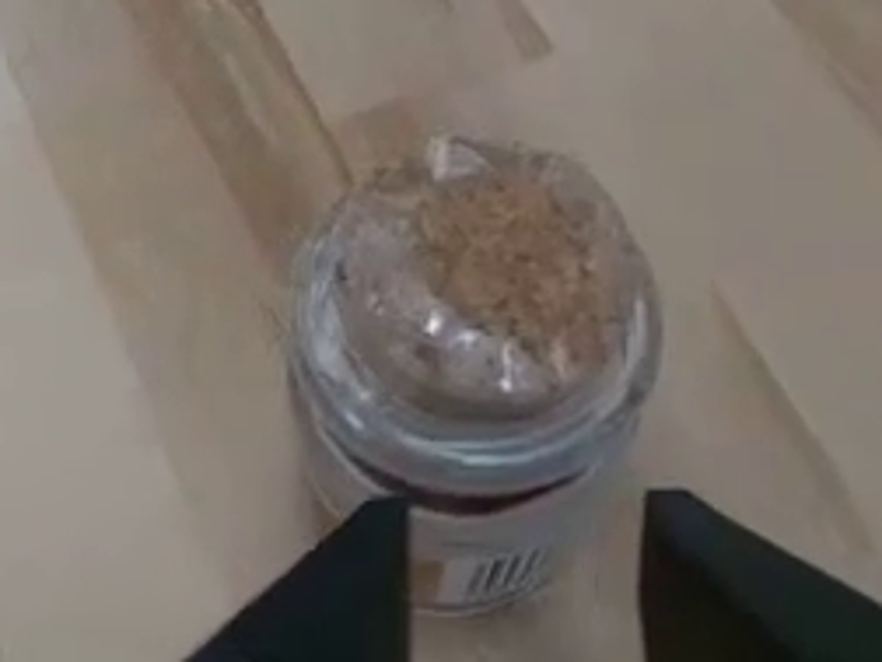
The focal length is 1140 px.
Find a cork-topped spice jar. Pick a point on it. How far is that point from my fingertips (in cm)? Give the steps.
Where the fingertips would meet: pixel (534, 545), depth ≈ 10.9 cm
Cork-topped spice jar: pixel (477, 306), depth ≈ 10.8 cm
Forward = object depth − fingertip depth = 10.8 − 10.9 = -0.1 cm
Right of the fingertips ≈ -0.5 cm
Down from the fingertips ≈ -2.3 cm
Total distance = √(forward² + right² + down²) = √((-0.1)² + (-0.5)² + (-2.3)²) = 2.4 cm
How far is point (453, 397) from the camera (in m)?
0.105
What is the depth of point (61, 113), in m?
0.189
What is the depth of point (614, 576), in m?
0.160
